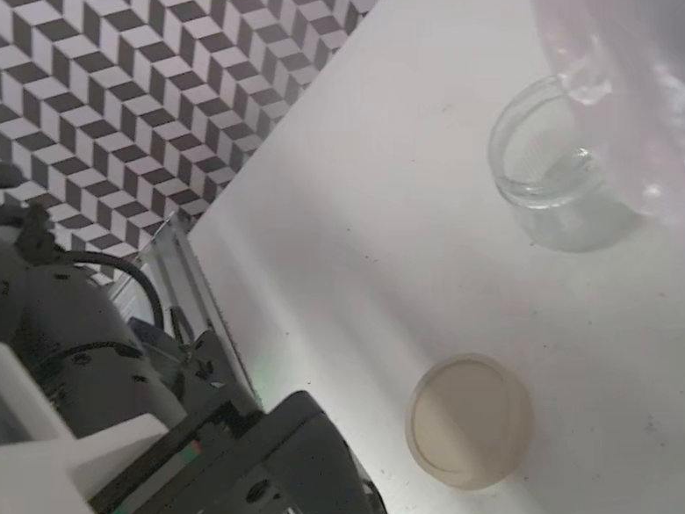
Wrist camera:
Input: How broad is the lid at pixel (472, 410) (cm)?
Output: approximately 8 centimetres
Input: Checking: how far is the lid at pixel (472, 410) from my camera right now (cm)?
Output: approximately 37 centimetres
